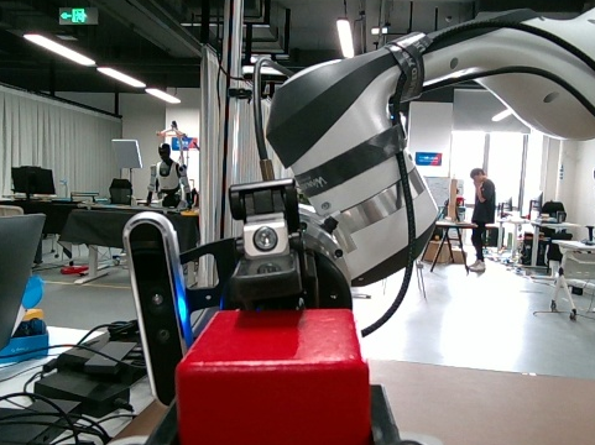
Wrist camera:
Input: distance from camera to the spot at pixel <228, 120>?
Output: The spot at pixel <228, 120> is at a depth of 129.9 cm.
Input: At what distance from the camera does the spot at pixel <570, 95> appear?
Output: Seen from the camera, the spot at pixel <570, 95> lies at a depth of 39.1 cm.
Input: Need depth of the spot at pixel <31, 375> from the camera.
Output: Seen from the camera, the spot at pixel <31, 375> lies at a depth of 109.9 cm.
